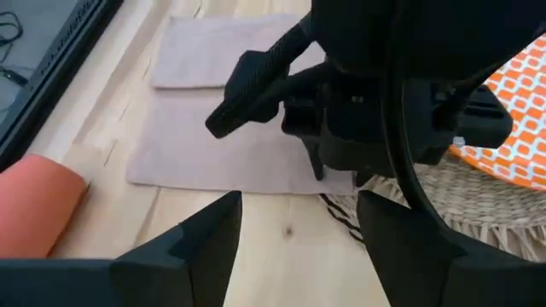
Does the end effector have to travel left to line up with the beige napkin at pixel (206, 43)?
yes

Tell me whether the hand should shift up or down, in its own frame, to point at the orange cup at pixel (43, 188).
down

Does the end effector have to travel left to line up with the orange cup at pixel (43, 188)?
yes

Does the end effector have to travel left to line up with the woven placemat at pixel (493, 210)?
no

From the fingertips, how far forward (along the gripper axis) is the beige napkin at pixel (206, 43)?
roughly 30.0 centimeters

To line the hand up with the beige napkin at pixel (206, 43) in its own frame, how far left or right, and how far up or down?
10.3 centimeters left, 7.1 centimeters up

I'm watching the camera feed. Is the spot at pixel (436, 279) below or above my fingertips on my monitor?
below

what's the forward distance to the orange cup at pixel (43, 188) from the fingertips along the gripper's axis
roughly 12.2 centimeters

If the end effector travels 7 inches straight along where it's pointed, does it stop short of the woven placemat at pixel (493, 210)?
no

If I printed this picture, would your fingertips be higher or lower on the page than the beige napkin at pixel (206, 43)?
lower

